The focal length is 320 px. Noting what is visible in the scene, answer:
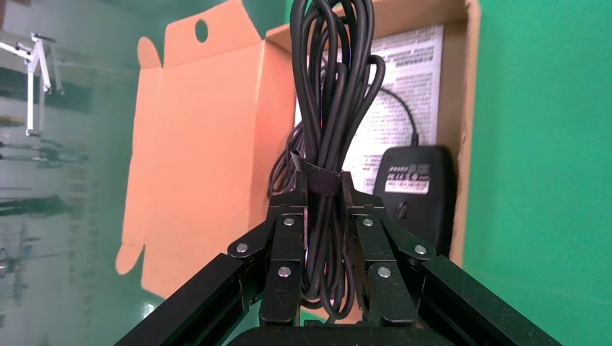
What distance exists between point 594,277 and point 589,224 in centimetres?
3.0

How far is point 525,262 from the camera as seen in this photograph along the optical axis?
197 mm

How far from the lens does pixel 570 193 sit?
0.184 metres

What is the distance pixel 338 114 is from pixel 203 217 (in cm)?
20.4

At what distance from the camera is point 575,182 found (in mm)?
183

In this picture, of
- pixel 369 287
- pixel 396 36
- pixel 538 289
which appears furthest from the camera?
pixel 396 36

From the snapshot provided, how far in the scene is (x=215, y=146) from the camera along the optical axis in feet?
0.962

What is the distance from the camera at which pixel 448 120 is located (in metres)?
0.224

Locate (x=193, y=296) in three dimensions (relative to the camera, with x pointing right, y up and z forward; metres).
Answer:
(-0.031, -0.033, 0.086)

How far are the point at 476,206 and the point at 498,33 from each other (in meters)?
0.118

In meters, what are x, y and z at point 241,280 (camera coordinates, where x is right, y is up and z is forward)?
(-0.021, -0.033, 0.101)

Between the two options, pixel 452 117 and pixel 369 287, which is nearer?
pixel 369 287

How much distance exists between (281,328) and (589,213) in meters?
0.201

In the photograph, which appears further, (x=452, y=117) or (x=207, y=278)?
(x=452, y=117)

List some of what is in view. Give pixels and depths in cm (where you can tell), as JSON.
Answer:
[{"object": "white printed leaflet", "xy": [404, 93], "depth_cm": 24.3}, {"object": "data cable", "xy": [331, 109]}, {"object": "small black oval wired mouse", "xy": [416, 194]}]

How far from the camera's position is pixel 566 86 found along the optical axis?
187 mm

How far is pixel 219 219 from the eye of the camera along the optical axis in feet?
0.941

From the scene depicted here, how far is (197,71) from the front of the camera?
31.4 centimetres
